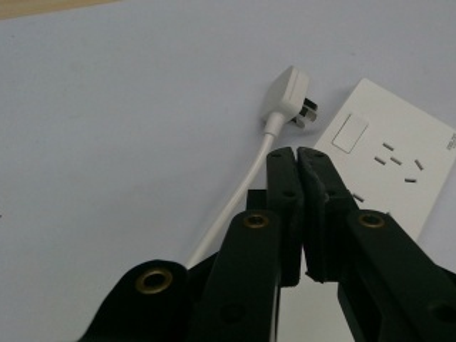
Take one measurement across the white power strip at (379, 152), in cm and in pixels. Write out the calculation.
Actual span ≈ 8.3 cm
Opposite edges: (331, 124), (440, 187)
Span in pixels = √((440 − 331)² + (187 − 124)²) = 126 px
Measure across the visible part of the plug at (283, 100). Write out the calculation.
Actual span ≈ 3.3 cm
Opposite edges: (262, 107), (305, 94)
Span in pixels = √((305 − 262)² + (107 − 94)²) = 45 px
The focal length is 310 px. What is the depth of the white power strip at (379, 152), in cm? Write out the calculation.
Distance from the camera = focal length × actual span ÷ span in pixels = 310 × 8.3 ÷ 126 = 20.4 cm
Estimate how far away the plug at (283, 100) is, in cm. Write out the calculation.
Distance from the camera = focal length × actual span ÷ span in pixels = 310 × 3.3 ÷ 45 = 22.7 cm
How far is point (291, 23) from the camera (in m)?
0.275
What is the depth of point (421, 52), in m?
0.272
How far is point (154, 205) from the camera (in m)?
0.210
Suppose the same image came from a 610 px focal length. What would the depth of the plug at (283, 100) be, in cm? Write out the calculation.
Distance from the camera = focal length × actual span ÷ span in pixels = 610 × 3.3 ÷ 45 = 44.7 cm
